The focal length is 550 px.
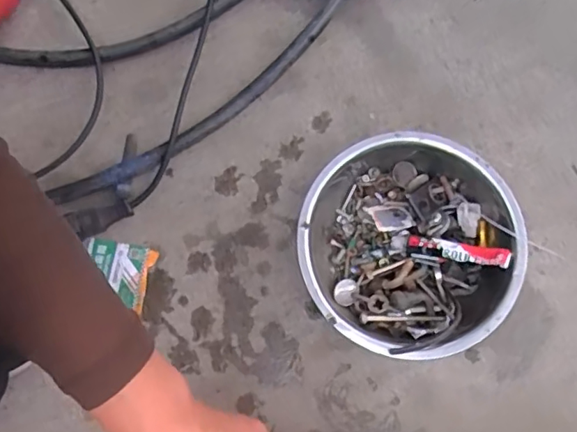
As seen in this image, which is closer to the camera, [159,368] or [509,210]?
[159,368]

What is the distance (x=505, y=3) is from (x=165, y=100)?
37.0cm

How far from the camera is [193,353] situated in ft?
1.68

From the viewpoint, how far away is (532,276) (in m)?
0.53

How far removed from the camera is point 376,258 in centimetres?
50.5

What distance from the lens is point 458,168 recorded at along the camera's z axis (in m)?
0.50

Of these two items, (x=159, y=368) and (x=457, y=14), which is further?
(x=457, y=14)

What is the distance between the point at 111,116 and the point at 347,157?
24.2 centimetres

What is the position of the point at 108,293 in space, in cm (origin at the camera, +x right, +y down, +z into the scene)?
(-11.2, 4.8, 34.3)

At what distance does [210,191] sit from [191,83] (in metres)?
0.11

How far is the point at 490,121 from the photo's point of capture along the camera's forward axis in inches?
22.01

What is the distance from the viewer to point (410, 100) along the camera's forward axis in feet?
1.85

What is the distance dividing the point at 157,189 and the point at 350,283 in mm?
208

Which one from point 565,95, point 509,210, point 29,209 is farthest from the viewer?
point 565,95

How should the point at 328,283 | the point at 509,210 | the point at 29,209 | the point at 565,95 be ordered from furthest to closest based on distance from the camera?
the point at 565,95, the point at 328,283, the point at 509,210, the point at 29,209

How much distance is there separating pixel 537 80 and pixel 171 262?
0.41 m

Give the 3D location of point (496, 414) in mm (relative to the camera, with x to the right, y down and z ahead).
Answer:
(190, 182, 505)

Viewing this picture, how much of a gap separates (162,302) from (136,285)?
31 millimetres

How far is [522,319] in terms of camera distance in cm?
52.5

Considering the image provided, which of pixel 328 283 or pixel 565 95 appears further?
pixel 565 95

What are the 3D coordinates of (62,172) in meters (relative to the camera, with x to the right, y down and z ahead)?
(-0.218, -0.042, 0.533)

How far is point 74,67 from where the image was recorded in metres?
0.56

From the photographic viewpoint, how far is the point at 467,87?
0.57 meters
